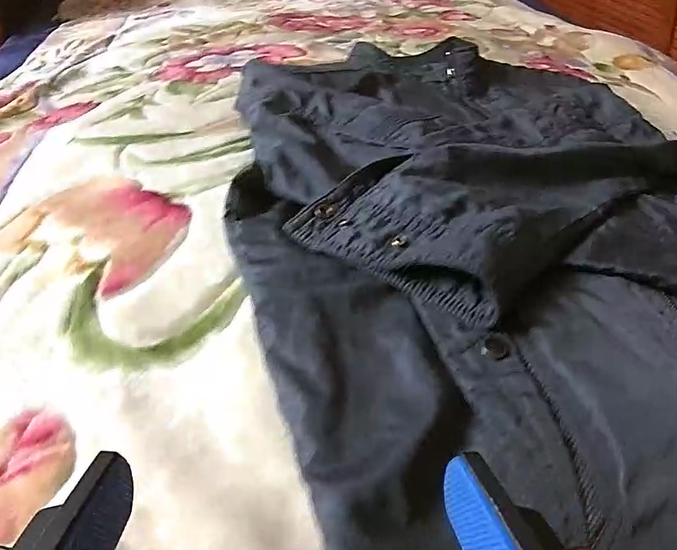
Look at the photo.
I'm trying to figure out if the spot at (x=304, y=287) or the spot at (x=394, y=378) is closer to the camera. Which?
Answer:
the spot at (x=394, y=378)
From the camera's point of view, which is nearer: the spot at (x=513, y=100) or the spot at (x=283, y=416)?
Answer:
the spot at (x=283, y=416)
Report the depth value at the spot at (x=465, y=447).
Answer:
roughly 19.0 cm
